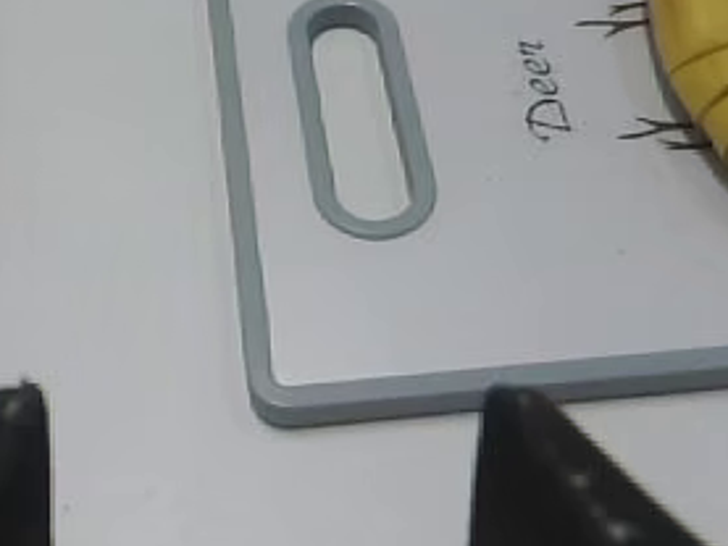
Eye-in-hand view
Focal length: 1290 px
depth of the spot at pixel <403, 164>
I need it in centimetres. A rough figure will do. about 43 cm
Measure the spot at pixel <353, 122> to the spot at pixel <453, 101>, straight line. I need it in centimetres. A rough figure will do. about 4 cm
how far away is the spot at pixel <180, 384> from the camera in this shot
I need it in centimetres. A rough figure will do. about 39 cm
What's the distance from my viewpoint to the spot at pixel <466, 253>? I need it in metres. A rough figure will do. about 0.41 m
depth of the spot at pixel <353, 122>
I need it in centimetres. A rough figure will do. about 44 cm
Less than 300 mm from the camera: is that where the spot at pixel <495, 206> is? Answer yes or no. no
